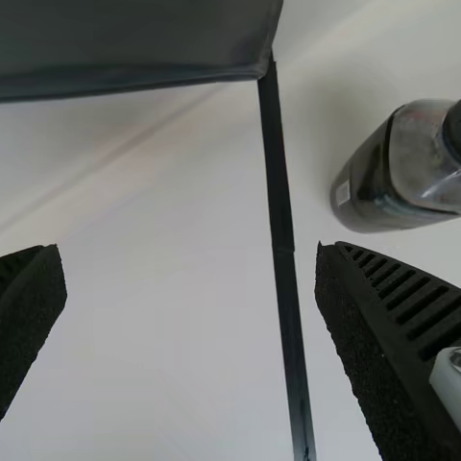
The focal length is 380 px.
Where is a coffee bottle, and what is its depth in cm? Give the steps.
Location: (389, 178)
Edge pixels: (416, 101), (444, 220)
Size in pixels = √((444 − 416)² + (220 − 101)²) = 122 px
True size ≈ 7.0 cm
Depth = focal length × true size / size in pixels = 380 × 7.0 / 122 = 21.8 cm
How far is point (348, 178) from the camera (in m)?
0.277
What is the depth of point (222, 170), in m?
0.332
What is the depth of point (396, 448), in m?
0.067
